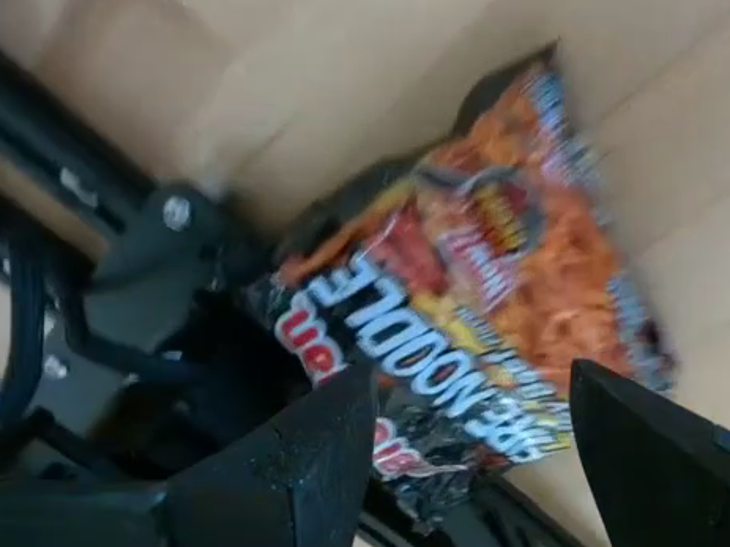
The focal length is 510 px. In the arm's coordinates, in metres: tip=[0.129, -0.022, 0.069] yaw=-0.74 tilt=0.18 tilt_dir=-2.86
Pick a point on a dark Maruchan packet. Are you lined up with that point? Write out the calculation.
Dark Maruchan packet: pixel (448, 282)
Spot straight below the gripper: (473, 298)
Gap right in the picture ≈ -0.008 m
Gap up in the picture ≈ 0.004 m
Picture right, in the arm's axes = (cos(yaw), sin(yaw)) = (cos(-0.74), sin(-0.74)) = (0.738, -0.674)
Picture up, in the arm's axes = (-sin(yaw), cos(yaw)) = (0.674, 0.738)
Move = gap right · picture right + gap up · picture up = -0.008 · (0.738, -0.674) + 0.004 · (0.674, 0.738) = (-0.003, 0.008) m
Goal = tip + move = (0.129, -0.022) + (-0.003, 0.008) = (0.126, -0.014) m
Length of the move = √((-0.003)² + 0.008²) = 0.009 m
Lined up (within 0.02 m)? 0.009 < 0.02, so yes
